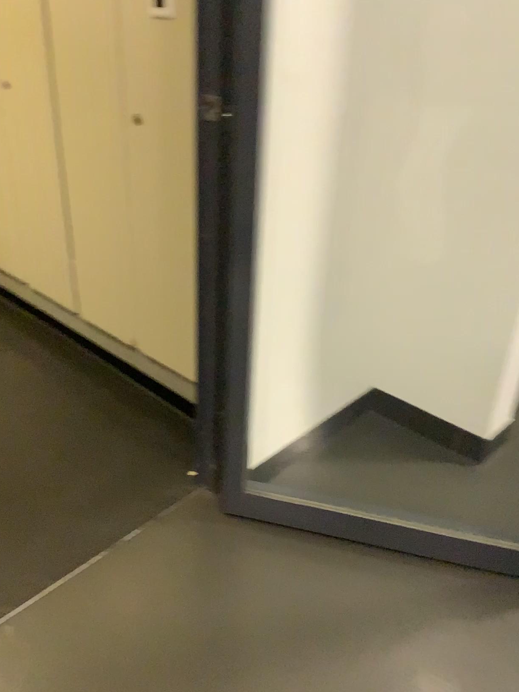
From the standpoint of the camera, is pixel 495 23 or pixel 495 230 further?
pixel 495 230

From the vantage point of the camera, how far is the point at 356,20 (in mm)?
1706

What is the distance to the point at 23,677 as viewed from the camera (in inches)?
57.7

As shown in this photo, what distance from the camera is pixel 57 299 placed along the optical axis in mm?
2599

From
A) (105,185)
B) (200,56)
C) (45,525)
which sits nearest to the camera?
(200,56)

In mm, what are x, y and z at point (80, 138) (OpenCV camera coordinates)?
(-565, -654, 2126)

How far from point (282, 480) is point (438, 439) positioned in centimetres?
62

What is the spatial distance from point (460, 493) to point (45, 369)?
5.18ft

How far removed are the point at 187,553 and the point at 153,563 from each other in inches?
3.8

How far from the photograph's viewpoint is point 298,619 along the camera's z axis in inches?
64.4

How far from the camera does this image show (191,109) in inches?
61.4

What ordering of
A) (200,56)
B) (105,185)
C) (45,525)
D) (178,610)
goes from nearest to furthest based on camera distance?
1. (200,56)
2. (178,610)
3. (45,525)
4. (105,185)

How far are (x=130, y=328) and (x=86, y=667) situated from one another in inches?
44.4

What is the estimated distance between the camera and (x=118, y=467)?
2.10 metres

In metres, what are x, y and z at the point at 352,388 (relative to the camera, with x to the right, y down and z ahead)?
(0.33, 0.15, 2.39)

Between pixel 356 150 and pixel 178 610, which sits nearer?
pixel 178 610

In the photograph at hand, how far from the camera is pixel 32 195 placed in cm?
245

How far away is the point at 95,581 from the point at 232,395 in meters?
0.59

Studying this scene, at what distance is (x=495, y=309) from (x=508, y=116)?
539 mm

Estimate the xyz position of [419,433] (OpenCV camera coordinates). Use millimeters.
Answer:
(558, 305, 2352)

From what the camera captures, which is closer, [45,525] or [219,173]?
[219,173]

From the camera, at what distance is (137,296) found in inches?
86.8

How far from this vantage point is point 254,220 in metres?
1.68
